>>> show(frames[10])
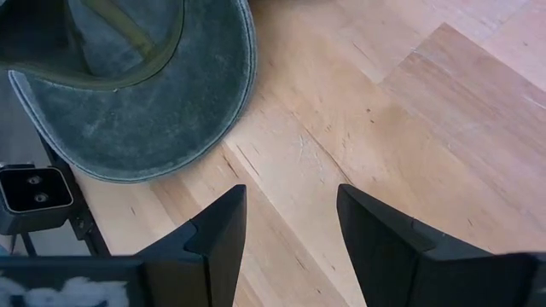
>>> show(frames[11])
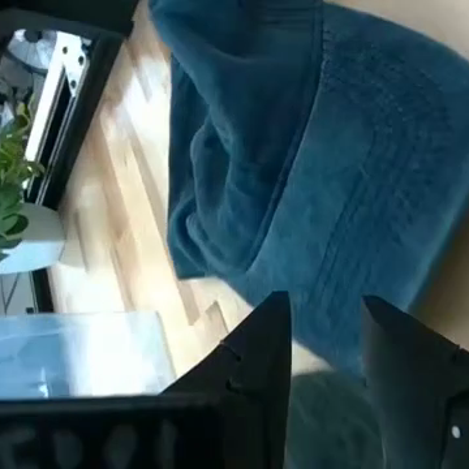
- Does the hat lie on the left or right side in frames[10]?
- left
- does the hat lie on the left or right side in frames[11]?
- right
